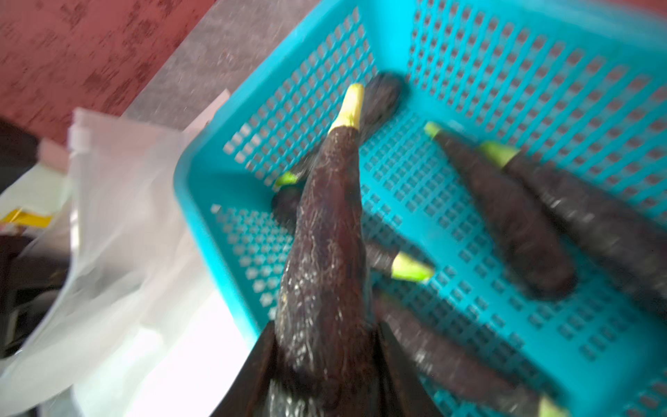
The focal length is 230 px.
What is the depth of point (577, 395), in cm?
15.8
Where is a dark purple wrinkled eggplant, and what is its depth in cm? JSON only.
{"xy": [441, 359], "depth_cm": 16.0}
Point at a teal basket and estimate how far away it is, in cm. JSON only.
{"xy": [545, 77], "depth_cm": 15.5}
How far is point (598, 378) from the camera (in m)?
0.16
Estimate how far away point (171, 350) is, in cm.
26.9
